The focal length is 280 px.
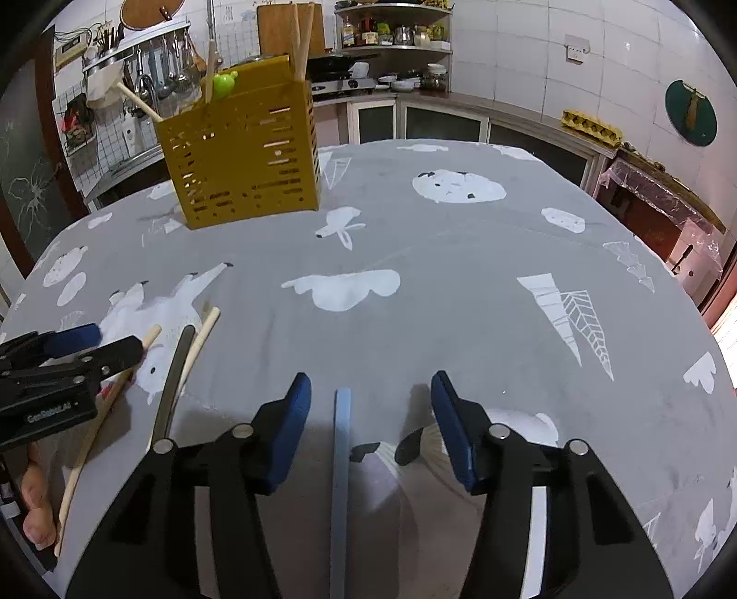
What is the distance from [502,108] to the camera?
98.8cm

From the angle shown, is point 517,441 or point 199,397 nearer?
point 517,441

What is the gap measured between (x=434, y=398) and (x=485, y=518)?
0.07 m

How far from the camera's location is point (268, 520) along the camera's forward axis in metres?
0.09

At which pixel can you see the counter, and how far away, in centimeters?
(460, 286), 18.5 centimeters

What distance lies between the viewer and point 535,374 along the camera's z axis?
0.444ft

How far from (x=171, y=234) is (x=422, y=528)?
34.2 centimetres

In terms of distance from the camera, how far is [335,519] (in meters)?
0.09

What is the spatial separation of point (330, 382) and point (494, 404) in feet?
0.28

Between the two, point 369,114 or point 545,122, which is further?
point 369,114

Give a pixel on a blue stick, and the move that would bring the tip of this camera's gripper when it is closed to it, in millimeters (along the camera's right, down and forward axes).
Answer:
[341, 460], offset (-14, 34, -17)

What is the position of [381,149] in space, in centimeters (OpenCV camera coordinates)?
(1.7, -22.5, 37.4)

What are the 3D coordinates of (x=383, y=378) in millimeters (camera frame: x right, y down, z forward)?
(7, 39, 141)

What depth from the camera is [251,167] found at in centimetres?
22.9

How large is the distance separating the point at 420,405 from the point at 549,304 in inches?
4.67

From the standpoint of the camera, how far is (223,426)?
0.12 m

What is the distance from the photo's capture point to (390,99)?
1.21m

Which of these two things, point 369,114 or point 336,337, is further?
point 369,114

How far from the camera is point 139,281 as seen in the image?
205 millimetres
